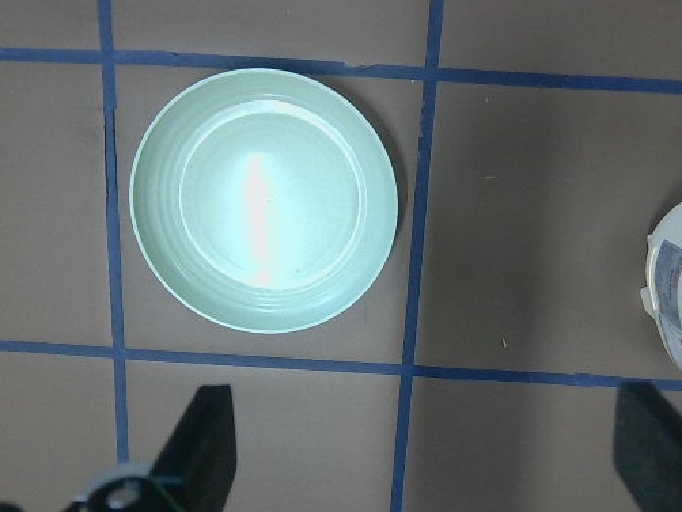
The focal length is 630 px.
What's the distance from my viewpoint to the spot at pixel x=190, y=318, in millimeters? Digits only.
519
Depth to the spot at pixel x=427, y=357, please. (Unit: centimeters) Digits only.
51.0
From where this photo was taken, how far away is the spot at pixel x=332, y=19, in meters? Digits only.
0.466
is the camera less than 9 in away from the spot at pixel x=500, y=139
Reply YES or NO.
NO
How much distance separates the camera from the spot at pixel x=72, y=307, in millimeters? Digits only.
525
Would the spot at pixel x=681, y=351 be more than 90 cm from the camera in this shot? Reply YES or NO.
NO
